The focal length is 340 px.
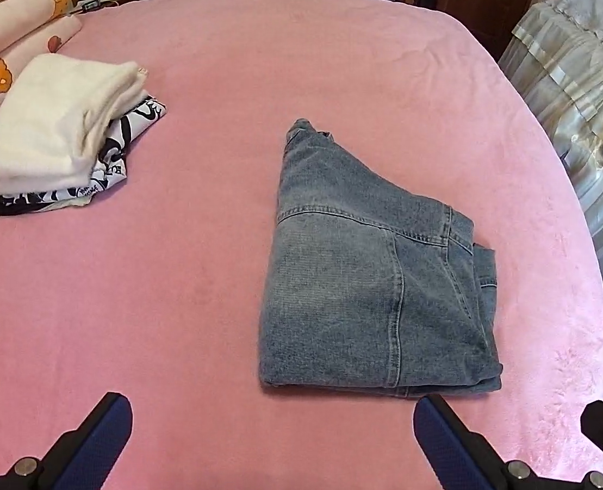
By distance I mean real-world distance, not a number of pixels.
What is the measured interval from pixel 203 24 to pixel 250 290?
35.61 inches

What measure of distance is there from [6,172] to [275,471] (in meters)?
0.585

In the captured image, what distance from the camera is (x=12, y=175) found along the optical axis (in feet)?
1.264

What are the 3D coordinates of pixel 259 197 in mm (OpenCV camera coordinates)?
(-58, -67, 462)

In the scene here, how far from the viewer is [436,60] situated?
0.776 metres

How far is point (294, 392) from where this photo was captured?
0.328 m

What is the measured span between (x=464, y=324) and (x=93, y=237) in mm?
499

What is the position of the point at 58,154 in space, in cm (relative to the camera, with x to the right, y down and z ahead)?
(-36.2, -15.7, 40.4)

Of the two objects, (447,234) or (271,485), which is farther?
(447,234)

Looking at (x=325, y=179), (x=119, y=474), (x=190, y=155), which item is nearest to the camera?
(x=119, y=474)

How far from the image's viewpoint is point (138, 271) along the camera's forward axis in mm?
392

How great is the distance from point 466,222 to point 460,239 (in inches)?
1.14

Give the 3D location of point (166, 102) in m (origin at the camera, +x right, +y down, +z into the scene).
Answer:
(-0.258, -0.295, 0.590)

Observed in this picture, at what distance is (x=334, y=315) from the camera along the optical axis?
33.6cm

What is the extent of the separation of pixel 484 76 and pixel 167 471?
108.5 centimetres

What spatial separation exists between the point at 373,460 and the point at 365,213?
291 millimetres

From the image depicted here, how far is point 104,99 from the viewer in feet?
1.429

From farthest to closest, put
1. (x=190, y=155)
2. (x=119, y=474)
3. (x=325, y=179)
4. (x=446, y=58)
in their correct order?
(x=446, y=58), (x=190, y=155), (x=325, y=179), (x=119, y=474)

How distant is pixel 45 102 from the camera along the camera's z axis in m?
0.430

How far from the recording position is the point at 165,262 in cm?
40.0

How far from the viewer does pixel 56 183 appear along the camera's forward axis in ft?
1.356

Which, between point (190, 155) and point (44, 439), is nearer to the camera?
point (44, 439)

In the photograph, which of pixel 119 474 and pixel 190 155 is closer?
pixel 119 474
